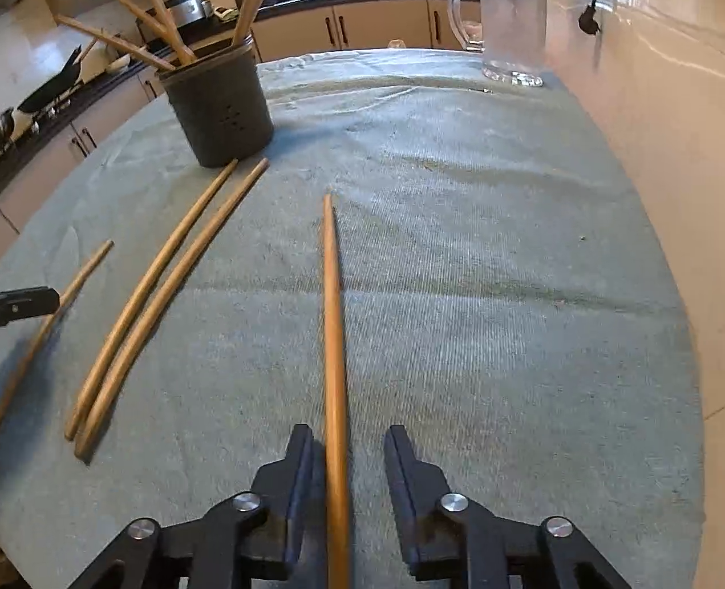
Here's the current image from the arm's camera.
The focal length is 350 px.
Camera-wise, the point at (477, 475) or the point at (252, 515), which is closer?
the point at (252, 515)
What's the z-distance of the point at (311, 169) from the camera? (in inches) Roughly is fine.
9 inches
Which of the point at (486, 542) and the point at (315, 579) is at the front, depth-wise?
the point at (486, 542)
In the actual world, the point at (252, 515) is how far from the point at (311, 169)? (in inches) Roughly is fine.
9 inches
